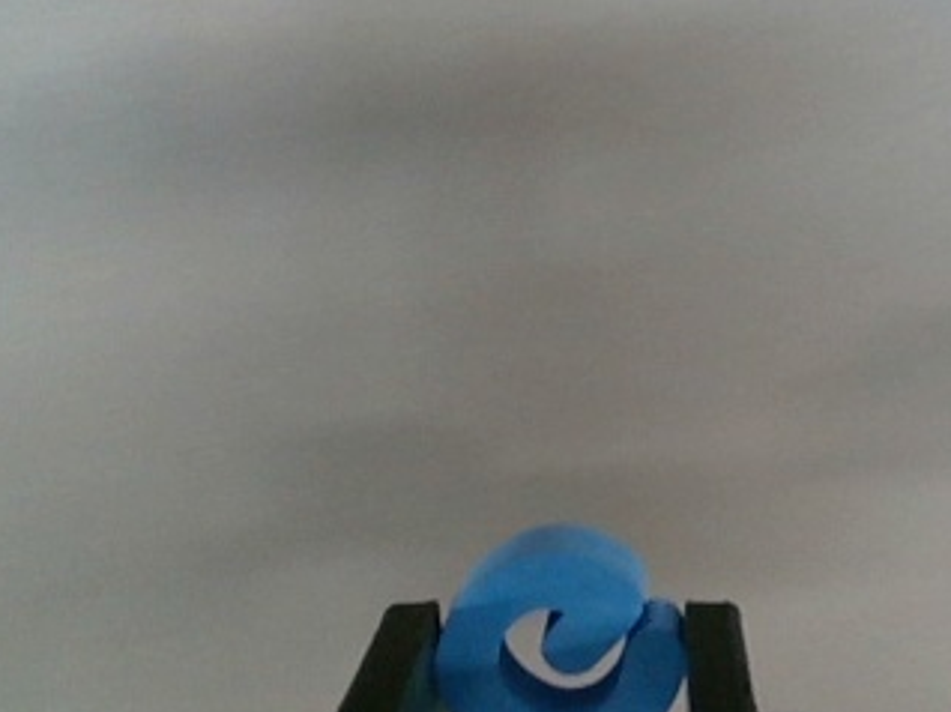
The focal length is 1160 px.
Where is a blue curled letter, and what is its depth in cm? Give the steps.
Location: (575, 575)
Opposite edges: (457, 599), (669, 704)
Size in pixels = √((669 - 457)² + (704 - 599)²) = 237 px
Real size ≈ 3.1 cm
Distance = focal length · real size / size in pixels = 1160 · 3.1 / 237 = 15.2 cm
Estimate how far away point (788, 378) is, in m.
0.218
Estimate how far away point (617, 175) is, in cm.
21.0
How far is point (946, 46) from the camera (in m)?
0.201
